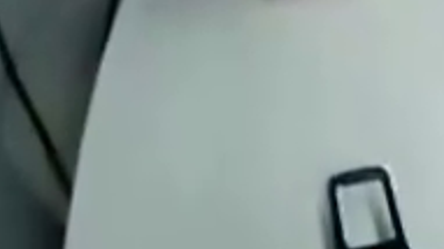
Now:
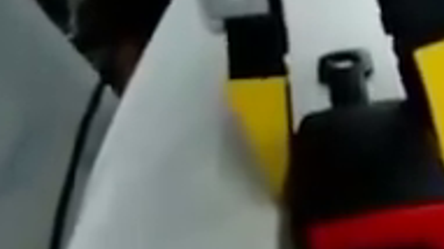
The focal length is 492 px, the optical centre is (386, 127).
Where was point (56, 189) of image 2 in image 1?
[103, 0]
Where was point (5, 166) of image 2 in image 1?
out of view
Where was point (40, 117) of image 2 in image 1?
out of view
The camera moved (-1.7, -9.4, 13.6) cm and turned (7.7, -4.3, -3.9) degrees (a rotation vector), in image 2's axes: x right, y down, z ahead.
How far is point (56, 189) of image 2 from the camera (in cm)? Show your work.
Same point in image 1: (103, 0)
Lens distortion: too large to triangulate
Depth by eye ~ 20.3 cm
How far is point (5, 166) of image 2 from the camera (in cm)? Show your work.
Same point in image 1: out of view, so can't triangulate
Depth by eye ~ 17.9 cm
